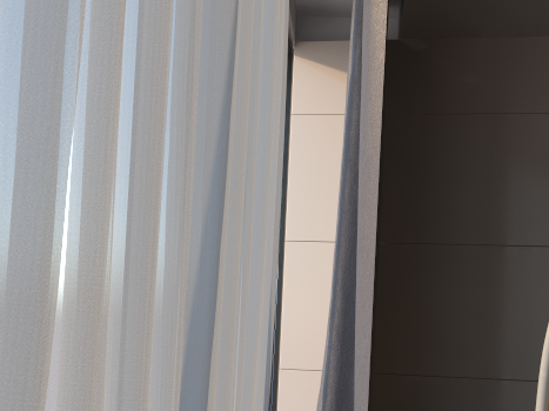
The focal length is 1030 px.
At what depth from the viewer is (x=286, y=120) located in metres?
5.86

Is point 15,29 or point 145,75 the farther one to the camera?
point 145,75

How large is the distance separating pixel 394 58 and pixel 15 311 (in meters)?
4.92

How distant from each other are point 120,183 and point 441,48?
4.39 metres

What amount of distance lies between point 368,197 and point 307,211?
6.96ft

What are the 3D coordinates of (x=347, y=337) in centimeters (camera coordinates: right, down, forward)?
(27, 49, 382)

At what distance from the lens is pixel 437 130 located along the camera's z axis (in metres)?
5.48

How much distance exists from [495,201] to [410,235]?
1.58 feet

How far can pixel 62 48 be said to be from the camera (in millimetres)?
897

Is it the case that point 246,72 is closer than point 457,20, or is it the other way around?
point 246,72

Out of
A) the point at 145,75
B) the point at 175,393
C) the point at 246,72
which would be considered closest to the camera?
the point at 145,75

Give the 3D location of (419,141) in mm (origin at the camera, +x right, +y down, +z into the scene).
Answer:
(772, -342, 5506)

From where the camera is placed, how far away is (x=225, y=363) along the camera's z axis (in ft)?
7.95

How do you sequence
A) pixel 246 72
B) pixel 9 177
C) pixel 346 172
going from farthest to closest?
pixel 346 172, pixel 246 72, pixel 9 177

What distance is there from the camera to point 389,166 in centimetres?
554

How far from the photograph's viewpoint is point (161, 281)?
1.60 m

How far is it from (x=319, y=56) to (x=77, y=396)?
481 cm

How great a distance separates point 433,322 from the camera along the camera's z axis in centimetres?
535

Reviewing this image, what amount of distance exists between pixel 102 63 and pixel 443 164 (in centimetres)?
445

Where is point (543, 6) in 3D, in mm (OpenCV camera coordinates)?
(1288, -954, 4917)

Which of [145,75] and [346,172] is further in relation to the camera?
[346,172]

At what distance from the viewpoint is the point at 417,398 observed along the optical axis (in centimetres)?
532

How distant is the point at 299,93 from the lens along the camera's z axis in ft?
18.9
